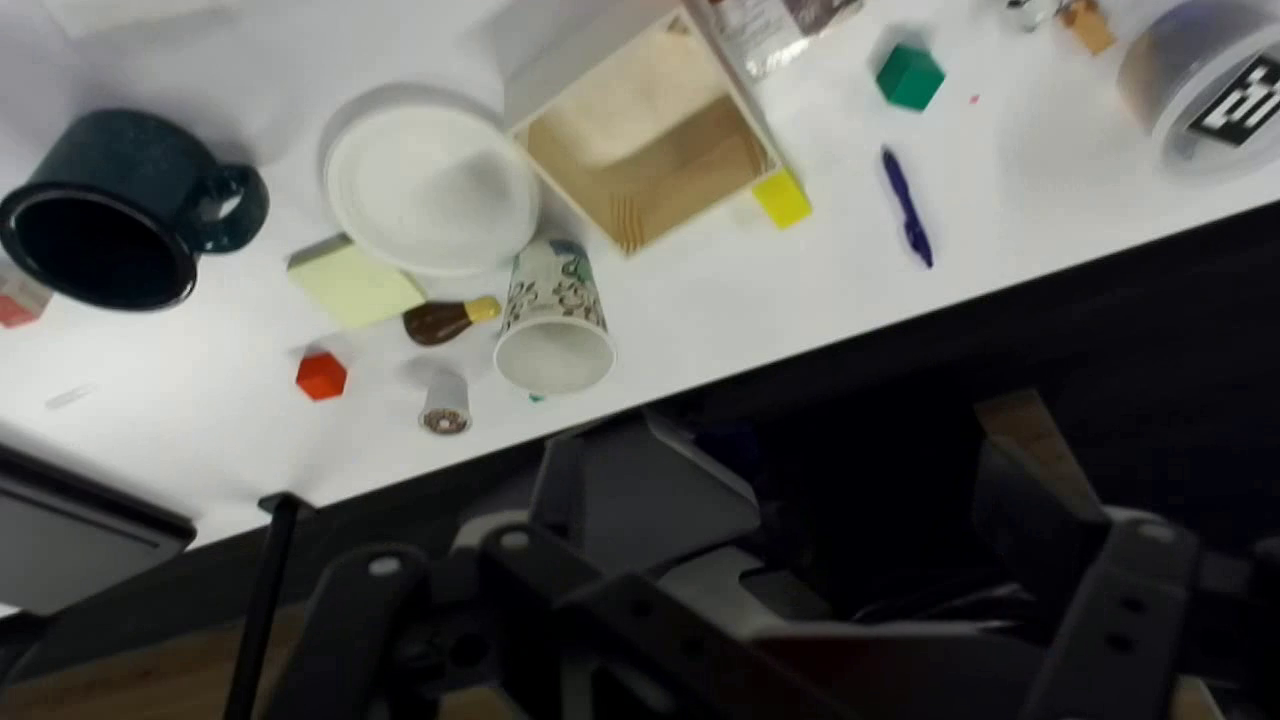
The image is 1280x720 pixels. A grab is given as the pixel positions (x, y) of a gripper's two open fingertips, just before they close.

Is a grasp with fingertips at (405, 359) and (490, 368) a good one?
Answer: No

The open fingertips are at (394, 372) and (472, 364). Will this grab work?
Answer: No

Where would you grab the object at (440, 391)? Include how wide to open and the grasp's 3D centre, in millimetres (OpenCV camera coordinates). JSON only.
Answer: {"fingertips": [[410, 394], [482, 399]], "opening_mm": 65, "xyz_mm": [-187, 30, 690]}

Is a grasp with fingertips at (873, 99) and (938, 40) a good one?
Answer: Yes

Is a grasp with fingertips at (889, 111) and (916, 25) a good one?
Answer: Yes

